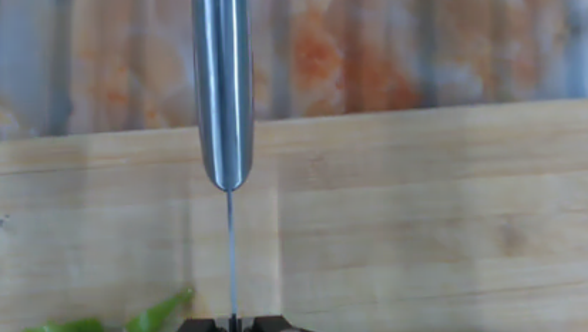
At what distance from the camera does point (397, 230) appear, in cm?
Its depth is about 33.0cm.

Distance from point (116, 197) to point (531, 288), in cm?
~21.3cm

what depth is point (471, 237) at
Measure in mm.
332mm from the camera.

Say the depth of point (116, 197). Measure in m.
It's 0.321m away.

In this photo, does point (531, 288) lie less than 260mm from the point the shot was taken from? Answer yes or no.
no

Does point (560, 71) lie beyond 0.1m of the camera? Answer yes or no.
yes

